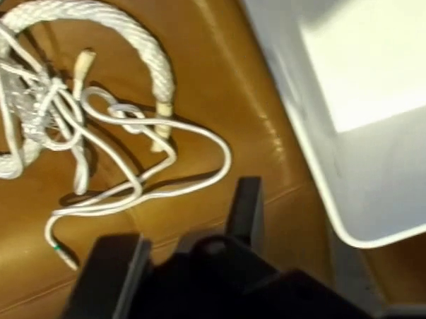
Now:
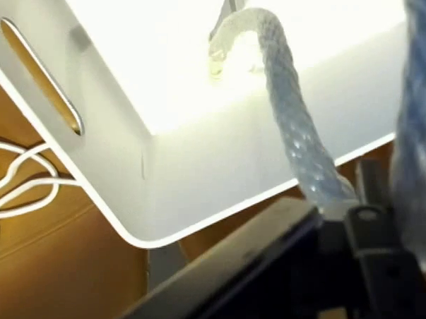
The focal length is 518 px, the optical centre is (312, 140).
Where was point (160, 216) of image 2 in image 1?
[370, 216]
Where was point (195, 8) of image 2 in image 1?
[409, 4]
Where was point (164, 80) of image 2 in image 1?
[362, 78]
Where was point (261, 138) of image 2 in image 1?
out of view
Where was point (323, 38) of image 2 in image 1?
out of view
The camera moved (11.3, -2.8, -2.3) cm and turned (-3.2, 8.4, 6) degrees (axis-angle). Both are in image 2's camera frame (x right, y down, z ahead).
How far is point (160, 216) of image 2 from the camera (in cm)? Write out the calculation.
In image 1: (370, 216)
Lens distortion: small
Corrected for the turn = (370, 216) rotated by (3.2, -8.4, -6) degrees = (300, 184)
Parallax in x = 300 - 160 = 140 px
Pixels from centre = 300 - 312 = -12 px
Depth = (focal length · move right - pixels from centre · move ahead) / parallax = (518 · 11.3 - (-12) · (-2.3)) / 140 = (5853.4 - 27.6) / 140 = 5825.8 / 140 = 41.6 cm
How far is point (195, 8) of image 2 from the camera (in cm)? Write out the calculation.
In image 1: (409, 4)
Lens distortion: small
Corrected for the turn = (409, 4) rotated by (3.2, -8.4, -6) degrees = (317, -31)
Parallax in x = 317 - 195 = 122 px
Pixels from centre = 317 - 312 = 5 px
Depth = (focal length · move right - pixels from centre · move ahead) / parallax = (518 · 11.3 - 5 · (-2.3)) / 122 = (5853.4 - (-11.5)) / 122 = 5864.9 / 122 = 48.1 cm
